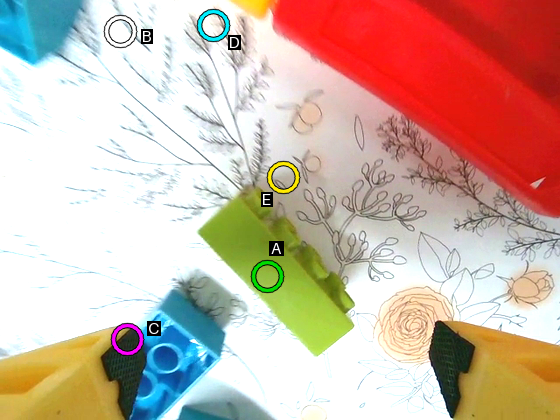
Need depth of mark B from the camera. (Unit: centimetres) 13.1 centimeters
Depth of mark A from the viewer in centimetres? 11.8 centimeters
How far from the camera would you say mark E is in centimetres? 14.4 centimeters
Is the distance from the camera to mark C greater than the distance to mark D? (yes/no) no
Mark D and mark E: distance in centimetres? 6.5 centimeters
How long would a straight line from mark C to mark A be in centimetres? 4.8 centimeters
